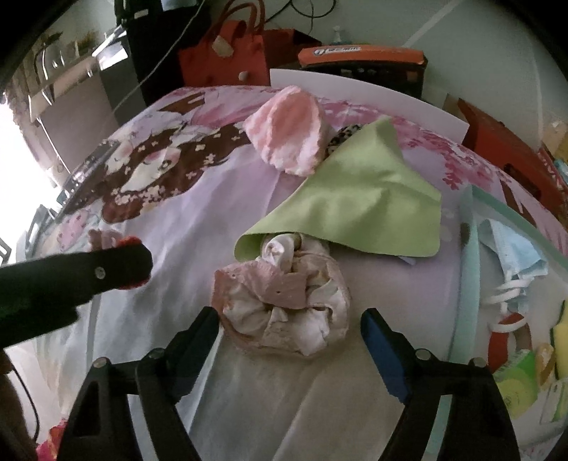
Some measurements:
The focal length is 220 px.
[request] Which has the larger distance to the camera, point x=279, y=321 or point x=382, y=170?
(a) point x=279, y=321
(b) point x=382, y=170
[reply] b
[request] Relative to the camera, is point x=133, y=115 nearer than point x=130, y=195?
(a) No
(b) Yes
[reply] a
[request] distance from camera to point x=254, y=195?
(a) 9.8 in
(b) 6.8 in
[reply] b
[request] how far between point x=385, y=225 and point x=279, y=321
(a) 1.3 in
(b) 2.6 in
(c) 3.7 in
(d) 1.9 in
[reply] c
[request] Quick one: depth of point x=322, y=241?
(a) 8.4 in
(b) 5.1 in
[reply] b
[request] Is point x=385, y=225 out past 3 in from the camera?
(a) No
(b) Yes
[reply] b
